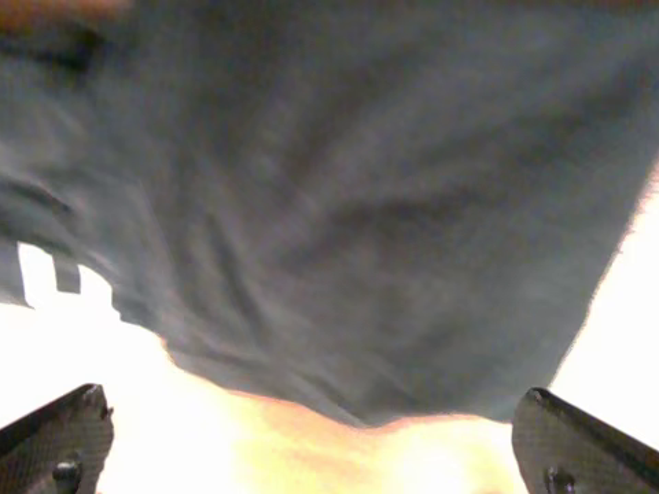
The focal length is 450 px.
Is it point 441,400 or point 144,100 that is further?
point 441,400

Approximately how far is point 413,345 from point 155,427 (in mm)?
209

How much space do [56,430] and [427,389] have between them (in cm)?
22.9

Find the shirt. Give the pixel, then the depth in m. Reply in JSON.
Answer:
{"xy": [356, 206], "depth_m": 0.226}

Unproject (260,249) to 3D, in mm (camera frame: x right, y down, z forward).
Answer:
(-39, 1, 246)

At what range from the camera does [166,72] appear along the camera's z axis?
21.1 centimetres

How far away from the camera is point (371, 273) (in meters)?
0.241

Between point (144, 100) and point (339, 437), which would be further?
point (339, 437)

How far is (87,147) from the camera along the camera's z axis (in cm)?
23.6

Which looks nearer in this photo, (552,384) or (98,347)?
(552,384)

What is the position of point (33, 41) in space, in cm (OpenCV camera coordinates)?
(-14.9, -10.3, 21.5)

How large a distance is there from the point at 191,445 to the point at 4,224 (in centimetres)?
20.2

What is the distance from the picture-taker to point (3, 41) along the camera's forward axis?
218 mm

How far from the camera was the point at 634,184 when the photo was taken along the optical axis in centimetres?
20.0

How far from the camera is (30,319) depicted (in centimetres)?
30.2

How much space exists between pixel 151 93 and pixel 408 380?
214 millimetres

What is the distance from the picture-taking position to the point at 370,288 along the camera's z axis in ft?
0.806

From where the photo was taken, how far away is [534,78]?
188 millimetres
